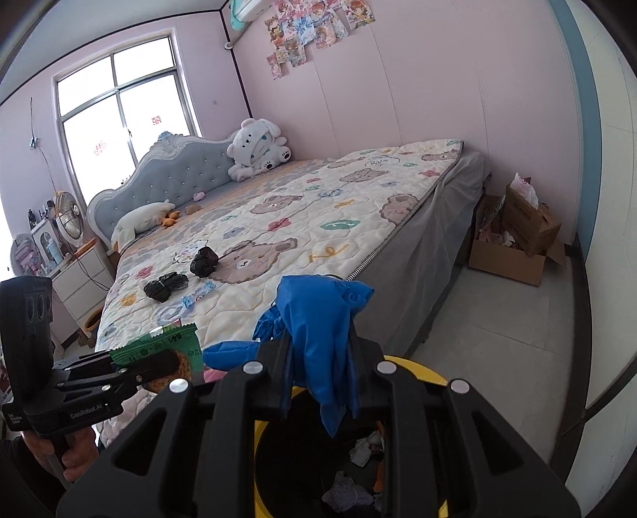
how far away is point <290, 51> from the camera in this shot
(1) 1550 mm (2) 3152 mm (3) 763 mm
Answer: 1
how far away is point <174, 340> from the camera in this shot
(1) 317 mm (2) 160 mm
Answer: 2
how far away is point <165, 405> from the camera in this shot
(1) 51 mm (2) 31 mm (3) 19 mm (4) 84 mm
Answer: 1
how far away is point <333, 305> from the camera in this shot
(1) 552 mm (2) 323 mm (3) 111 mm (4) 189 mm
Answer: 3
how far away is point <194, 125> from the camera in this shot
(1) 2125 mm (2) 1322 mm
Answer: 1
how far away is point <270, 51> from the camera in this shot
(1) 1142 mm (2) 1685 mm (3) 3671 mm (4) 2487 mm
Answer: 2
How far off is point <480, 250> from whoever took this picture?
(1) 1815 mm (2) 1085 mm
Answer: 2
